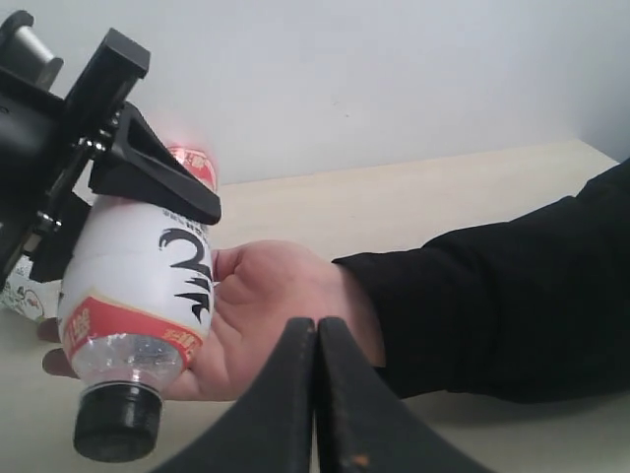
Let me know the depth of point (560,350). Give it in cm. 26.4 cm, roughly.
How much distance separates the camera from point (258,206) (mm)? Roughly 650 mm.
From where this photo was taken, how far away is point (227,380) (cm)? The depth is 24.0 cm.
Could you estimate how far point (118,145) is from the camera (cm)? Its depth is about 22.8 cm.
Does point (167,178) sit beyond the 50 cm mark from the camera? No.
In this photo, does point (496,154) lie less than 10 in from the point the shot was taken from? No.
